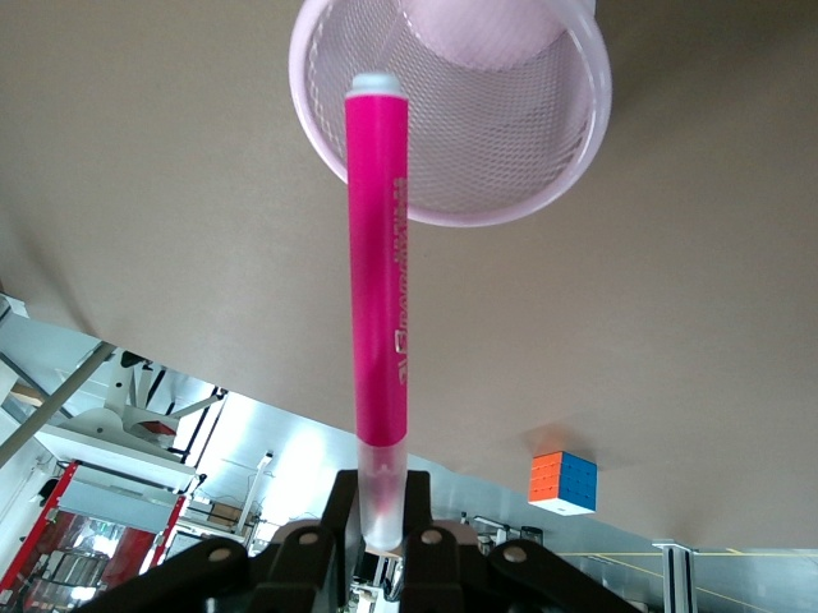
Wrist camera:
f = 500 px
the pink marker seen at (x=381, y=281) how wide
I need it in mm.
12 mm
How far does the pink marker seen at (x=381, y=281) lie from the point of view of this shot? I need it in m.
0.107 m
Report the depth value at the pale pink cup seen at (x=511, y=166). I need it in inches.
6.8 in
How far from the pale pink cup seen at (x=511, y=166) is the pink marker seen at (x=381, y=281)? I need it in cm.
8.8 cm
